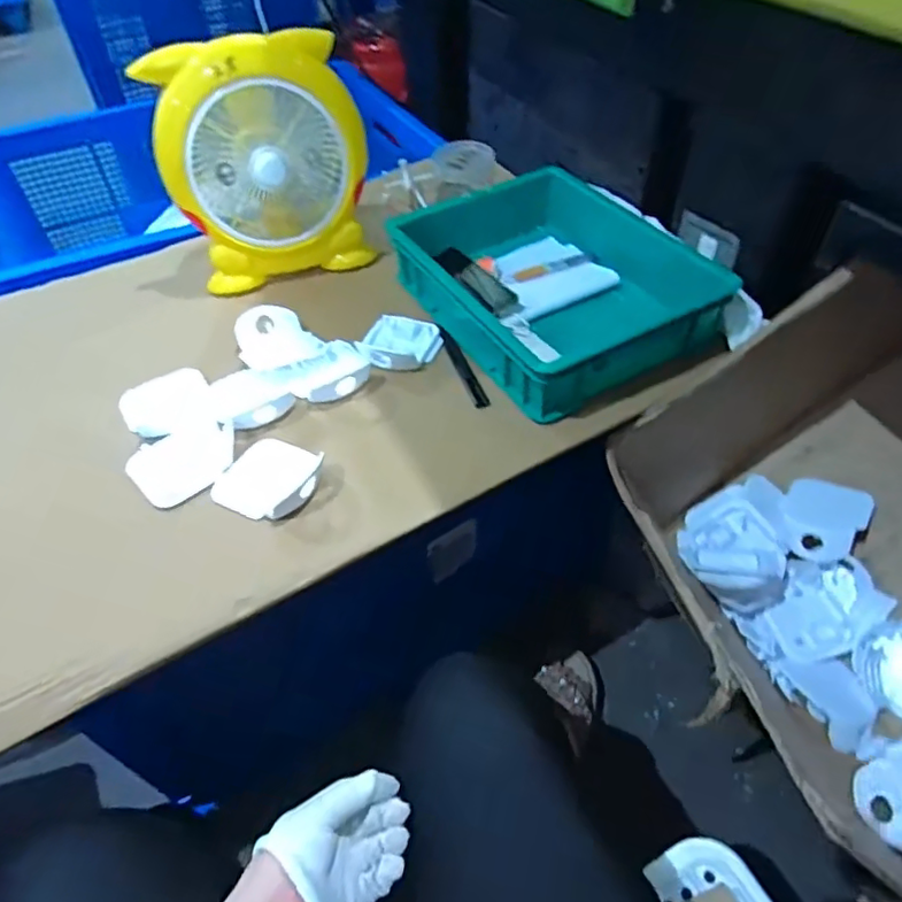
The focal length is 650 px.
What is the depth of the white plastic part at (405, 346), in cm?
76.1
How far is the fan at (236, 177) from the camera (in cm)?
78.6
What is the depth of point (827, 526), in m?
0.76
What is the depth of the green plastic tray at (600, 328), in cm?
77.1
